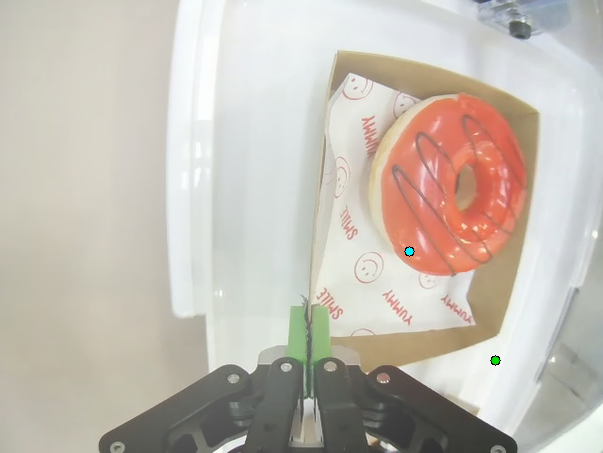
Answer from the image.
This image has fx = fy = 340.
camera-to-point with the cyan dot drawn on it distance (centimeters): 15.4
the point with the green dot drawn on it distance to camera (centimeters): 24.8
